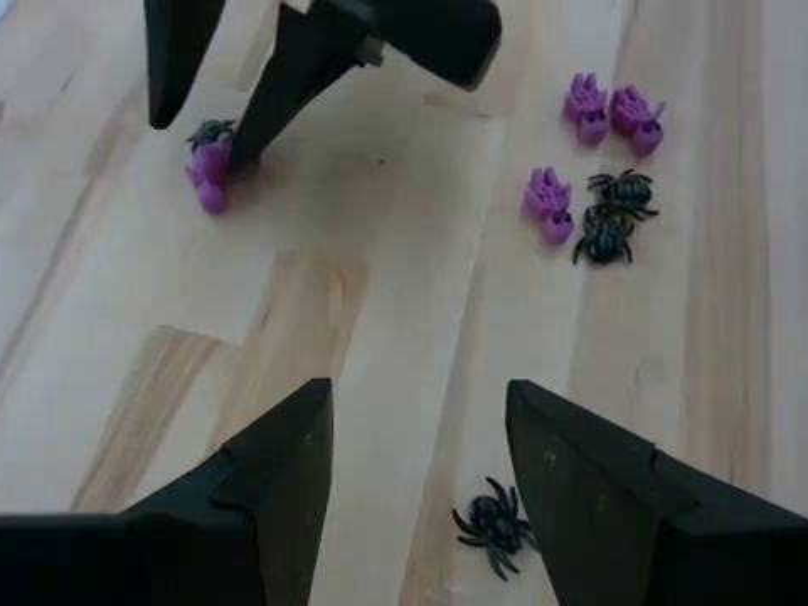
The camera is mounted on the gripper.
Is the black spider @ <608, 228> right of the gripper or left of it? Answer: That's right.
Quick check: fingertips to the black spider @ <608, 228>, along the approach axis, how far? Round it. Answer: 14 cm from the fingertips.
